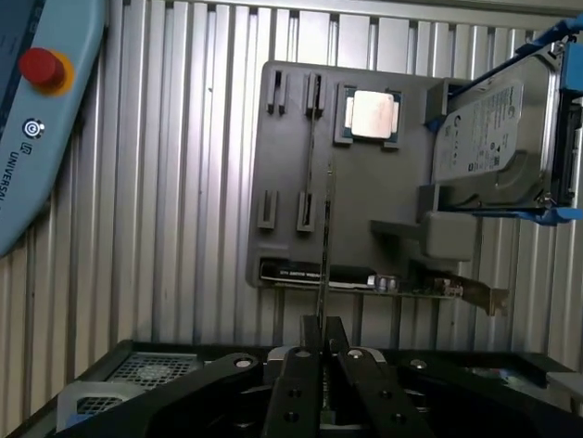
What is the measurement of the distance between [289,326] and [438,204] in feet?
0.60

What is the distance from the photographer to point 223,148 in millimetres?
355

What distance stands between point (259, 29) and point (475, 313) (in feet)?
1.17

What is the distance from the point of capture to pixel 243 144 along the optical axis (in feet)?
1.17

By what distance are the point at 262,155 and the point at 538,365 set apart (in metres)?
0.32

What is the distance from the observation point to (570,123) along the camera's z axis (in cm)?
21.1

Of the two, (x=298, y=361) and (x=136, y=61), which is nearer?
(x=298, y=361)

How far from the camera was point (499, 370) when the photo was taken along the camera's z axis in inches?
13.70

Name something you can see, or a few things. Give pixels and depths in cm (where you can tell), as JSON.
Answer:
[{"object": "teach pendant", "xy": [33, 109], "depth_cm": 30.8}, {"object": "hard drive", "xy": [487, 137], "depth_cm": 26.8}, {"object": "holder plate", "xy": [293, 248], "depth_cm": 35.0}, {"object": "ram", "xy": [325, 248]}]

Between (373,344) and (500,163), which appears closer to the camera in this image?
(500,163)

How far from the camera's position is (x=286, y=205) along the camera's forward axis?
1.147 ft

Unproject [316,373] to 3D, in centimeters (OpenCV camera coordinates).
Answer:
(0.7, 4.2, 9.8)

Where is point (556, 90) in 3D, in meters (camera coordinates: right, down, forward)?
(0.154, -0.075, 0.210)

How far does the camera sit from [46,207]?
0.35 meters

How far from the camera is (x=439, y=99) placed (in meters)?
0.33

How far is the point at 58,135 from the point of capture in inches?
12.28

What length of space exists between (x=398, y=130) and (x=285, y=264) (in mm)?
167

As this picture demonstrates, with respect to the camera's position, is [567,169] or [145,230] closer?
[567,169]
